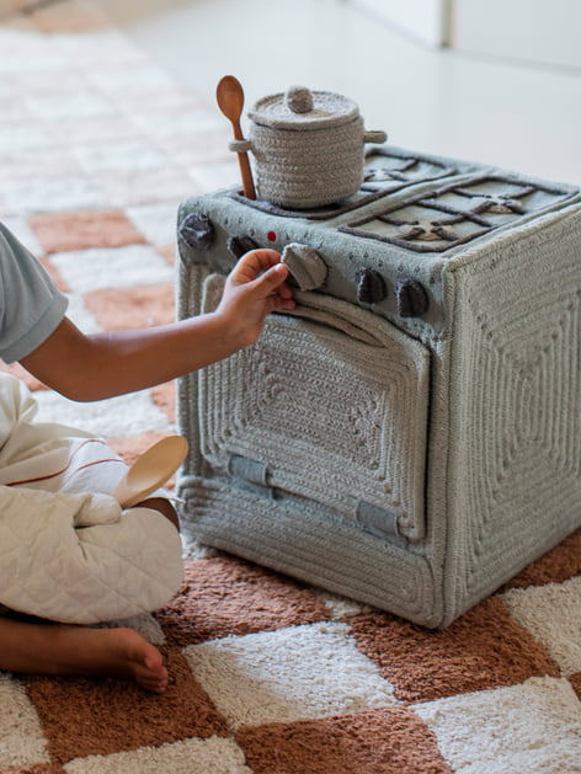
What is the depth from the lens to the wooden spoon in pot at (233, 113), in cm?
202.8
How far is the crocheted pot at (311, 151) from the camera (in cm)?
198.6
